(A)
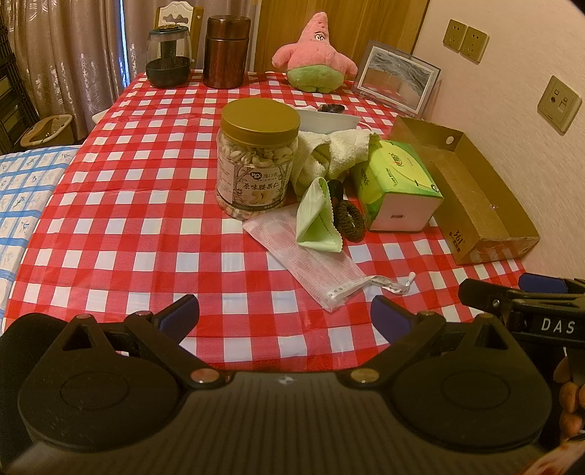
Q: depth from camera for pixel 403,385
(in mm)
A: Approximately 53 mm.
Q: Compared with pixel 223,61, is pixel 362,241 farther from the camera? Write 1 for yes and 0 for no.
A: 0
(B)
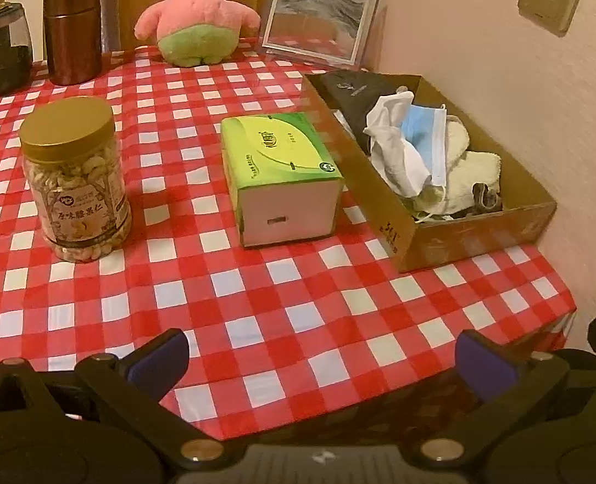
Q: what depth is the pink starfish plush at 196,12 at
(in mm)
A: Approximately 633 mm.
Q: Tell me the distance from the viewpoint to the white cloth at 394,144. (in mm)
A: Approximately 424 mm.
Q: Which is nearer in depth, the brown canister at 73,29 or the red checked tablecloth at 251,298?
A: The red checked tablecloth.
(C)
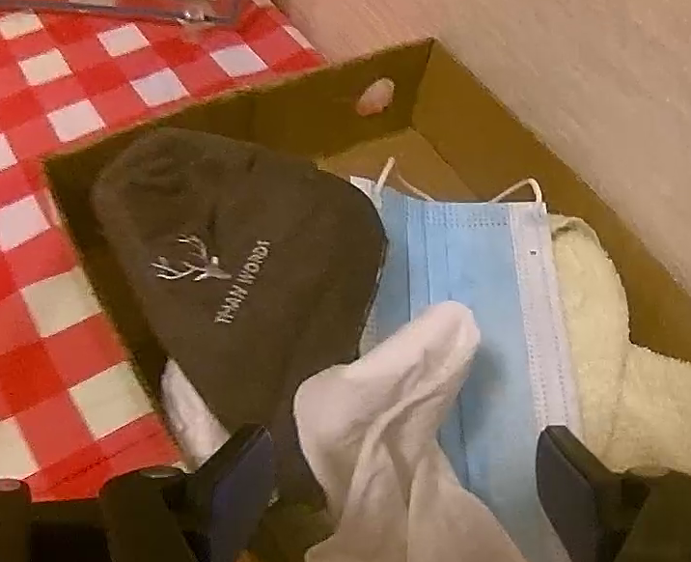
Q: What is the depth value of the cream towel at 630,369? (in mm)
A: Approximately 291 mm.
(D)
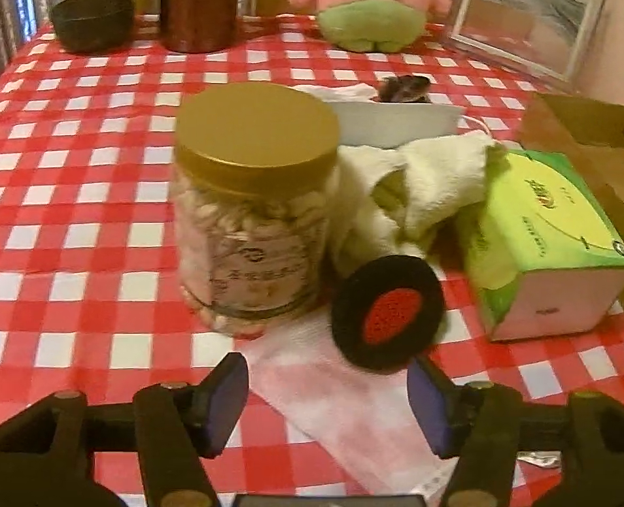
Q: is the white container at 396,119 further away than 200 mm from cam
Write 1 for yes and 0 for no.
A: 1
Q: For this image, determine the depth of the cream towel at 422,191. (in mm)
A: Approximately 325 mm.
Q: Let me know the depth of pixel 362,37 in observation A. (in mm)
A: Approximately 661 mm.
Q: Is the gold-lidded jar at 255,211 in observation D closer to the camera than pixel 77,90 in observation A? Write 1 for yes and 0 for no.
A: 1
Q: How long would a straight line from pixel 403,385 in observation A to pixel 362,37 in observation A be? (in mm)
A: Approximately 906 mm.
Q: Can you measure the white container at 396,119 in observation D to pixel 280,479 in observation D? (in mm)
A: Approximately 258 mm.
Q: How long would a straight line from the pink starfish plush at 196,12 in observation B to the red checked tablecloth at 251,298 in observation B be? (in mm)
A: Approximately 548 mm.
